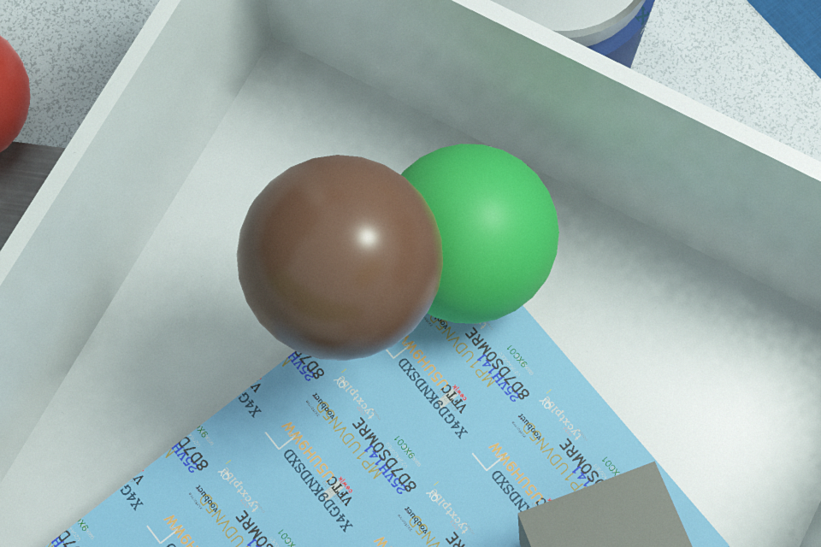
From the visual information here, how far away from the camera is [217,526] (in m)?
0.566

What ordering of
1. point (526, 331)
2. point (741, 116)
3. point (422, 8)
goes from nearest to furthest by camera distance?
point (422, 8) → point (526, 331) → point (741, 116)

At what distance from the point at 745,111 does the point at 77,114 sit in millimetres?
283

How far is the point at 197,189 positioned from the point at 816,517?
281 millimetres

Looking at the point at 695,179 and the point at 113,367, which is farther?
the point at 113,367

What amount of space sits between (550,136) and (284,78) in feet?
0.404

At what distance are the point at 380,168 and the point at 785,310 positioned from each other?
0.676 feet

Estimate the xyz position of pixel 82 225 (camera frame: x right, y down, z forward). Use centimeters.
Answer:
(-11.7, -1.7, 54.1)

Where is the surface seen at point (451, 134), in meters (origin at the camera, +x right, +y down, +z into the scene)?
(0.017, -0.058, 0.636)

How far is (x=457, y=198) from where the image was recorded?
531mm

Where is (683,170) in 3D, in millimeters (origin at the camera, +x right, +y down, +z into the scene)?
(100, -38, 556)

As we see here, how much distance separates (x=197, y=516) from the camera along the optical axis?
567mm

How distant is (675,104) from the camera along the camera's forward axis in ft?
1.687

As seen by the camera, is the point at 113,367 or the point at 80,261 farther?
the point at 113,367

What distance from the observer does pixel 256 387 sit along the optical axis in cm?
58.0

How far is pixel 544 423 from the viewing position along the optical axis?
57.7 cm

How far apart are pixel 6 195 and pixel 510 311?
22.3 cm

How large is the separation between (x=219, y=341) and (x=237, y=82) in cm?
10.9

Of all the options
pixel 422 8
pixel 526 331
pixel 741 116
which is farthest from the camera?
pixel 741 116

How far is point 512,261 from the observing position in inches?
21.01

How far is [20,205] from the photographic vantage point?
0.629 meters

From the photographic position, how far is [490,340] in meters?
0.585
